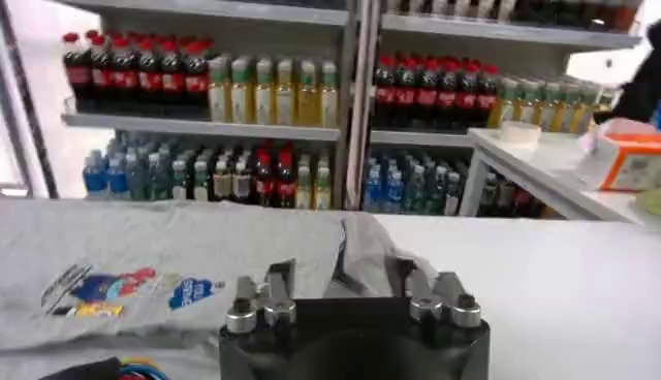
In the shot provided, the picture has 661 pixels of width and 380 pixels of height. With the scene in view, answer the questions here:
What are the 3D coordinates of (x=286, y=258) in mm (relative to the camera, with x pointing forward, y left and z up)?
(344, 48, -63)

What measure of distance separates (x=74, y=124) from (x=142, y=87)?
0.25 meters

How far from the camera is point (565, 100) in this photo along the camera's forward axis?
3.848 feet

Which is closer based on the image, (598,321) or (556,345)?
(556,345)

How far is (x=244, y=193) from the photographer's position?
120.9 cm

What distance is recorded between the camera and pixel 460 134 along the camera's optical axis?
1.17m

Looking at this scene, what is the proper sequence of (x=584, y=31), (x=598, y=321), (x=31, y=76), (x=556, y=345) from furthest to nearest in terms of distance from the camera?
(x=31, y=76), (x=584, y=31), (x=598, y=321), (x=556, y=345)

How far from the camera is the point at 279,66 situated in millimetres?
1088

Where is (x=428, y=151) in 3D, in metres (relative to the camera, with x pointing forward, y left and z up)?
(1.375, -0.376, 0.181)

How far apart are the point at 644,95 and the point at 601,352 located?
3.195ft

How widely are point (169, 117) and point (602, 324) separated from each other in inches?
45.74

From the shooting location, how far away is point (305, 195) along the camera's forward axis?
122.4 centimetres

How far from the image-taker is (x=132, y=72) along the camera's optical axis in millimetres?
1048

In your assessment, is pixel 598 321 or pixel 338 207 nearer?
pixel 598 321

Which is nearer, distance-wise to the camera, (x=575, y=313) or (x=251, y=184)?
(x=575, y=313)

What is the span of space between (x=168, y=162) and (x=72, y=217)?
2.851 ft

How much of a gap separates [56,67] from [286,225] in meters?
1.85

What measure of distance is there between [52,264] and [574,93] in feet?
4.75

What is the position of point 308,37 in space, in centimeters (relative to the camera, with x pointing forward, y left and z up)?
(133.8, 10.3, 62.2)

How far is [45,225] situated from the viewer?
36.4cm

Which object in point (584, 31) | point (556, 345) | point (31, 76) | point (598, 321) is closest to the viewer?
point (556, 345)

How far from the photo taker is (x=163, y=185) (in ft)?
3.90

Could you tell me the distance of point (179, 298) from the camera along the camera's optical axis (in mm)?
282
